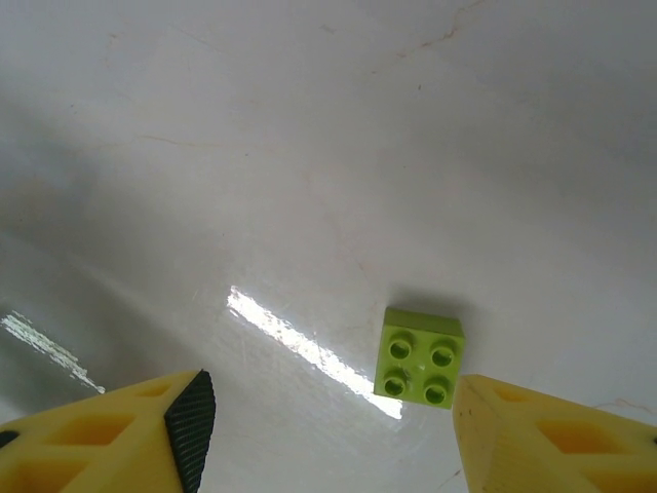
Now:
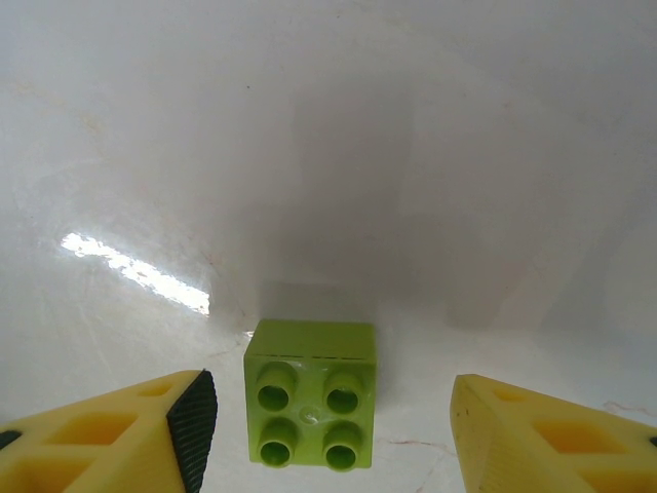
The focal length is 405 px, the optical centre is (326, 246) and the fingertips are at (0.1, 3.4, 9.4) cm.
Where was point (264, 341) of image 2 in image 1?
[393, 318]
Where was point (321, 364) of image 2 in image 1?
[431, 335]
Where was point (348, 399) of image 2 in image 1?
[445, 358]
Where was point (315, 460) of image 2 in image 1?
[418, 396]
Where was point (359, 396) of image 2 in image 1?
[452, 358]
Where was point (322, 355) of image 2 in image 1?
[432, 330]
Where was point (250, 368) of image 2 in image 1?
[386, 331]
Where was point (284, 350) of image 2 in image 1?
[408, 324]
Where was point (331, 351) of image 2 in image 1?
[437, 329]
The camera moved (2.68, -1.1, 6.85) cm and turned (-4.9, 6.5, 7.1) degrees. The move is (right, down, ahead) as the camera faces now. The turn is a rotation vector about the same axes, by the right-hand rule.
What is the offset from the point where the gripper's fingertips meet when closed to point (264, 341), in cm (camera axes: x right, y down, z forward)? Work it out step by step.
Same point in image 1: (393, 318)
Lens distortion: small
Corrected for the turn = (393, 318) rotated by (4.9, -6.5, -7.1) degrees = (352, 276)
Parallax in x = 352 - 264 = 88 px
Pixels from centre = 352 - 326 = 26 px
Depth = (focal length * move right - pixels from centre * move ahead) / parallax = (405 * 2.68 - 26 * 6.85) / 88 = (1085.4 - 178.1) / 88 = 907.3 / 88 = 10.3 cm
Right of the camera = (x - centre x) * depth / focal length = (264 - 326) * 10.3 / 405 = -1.6 cm
Down from the camera = (y - centre y) * depth / focal length = (341 - 246) * 10.3 / 405 = 2.4 cm
Offset = (right, down, depth) - fingertips = (-1.6, 2.4, 10.3) - (0.1, 3.4, 9.4) = (-1.7, -1.0, 0.9) cm
Would closing now pinch that exact spot? maybe
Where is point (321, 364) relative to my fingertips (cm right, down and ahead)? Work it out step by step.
Same point in image 1: (431, 335)
Lens distortion: small
Corrected for the turn = (431, 335) rotated by (4.9, -6.5, -7.1) degrees = (390, 287)
Parallax in y = 287 - 364 = -77 px
Pixels from centre = 287 - 246 = 41 px
Depth = (focal length * move down - pixels from centre * move ahead) / parallax = (405 * (-1.1) - 41 * 6.85) / (-77) = (-445.5 - 280.85) / (-77) = -726.35 / (-77) = 9.4 cm
Right of the camera = (x - centre x) * depth / focal length = (321 - 326) * 9.4 / 405 = -0.1 cm
Down from the camera = (y - centre y) * depth / focal length = (364 - 246) * 9.4 / 405 = 2.7 cm
Offset = (right, down, depth) - fingertips = (-0.1, 2.7, 9.4) - (0.1, 3.4, 9.4) = (-0.2, -0.7, 0.0) cm
Would closing now pinch that exact spot? yes
